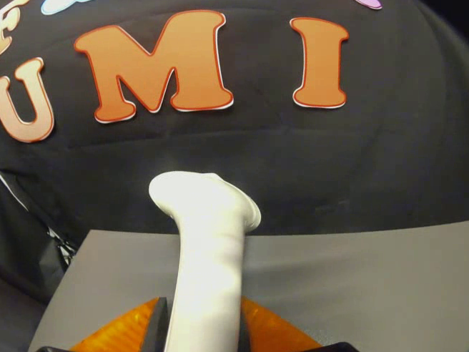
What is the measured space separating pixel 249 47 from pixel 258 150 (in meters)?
0.330

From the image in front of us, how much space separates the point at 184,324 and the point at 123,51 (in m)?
0.617

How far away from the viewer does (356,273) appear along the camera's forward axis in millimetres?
175

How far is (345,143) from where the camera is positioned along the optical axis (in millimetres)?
683

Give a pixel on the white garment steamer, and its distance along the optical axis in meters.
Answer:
(206, 284), 0.109 meters

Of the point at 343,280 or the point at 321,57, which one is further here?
the point at 321,57

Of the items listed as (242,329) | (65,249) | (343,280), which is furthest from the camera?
(65,249)

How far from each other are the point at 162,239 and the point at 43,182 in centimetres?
77.7

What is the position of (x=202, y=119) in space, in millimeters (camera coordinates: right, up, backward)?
(-79, 171, -599)

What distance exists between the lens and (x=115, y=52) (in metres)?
0.448

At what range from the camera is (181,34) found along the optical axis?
0.452m

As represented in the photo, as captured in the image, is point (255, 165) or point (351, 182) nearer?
point (255, 165)

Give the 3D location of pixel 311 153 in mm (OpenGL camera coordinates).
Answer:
(240, 84, -696)

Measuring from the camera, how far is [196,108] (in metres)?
0.576

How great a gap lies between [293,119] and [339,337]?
605 millimetres

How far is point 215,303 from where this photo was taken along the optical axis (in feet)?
0.323

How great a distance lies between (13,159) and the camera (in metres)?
0.580

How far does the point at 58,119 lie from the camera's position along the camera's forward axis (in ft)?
1.736
